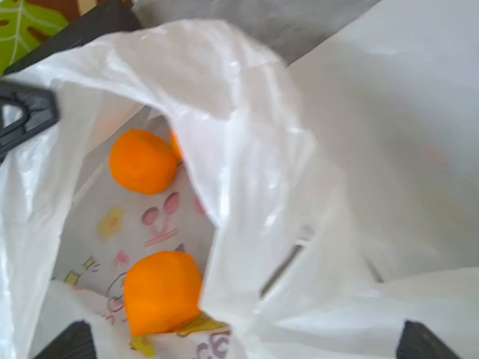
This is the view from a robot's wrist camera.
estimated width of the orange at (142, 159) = 0.07 metres.
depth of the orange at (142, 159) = 0.37 metres.
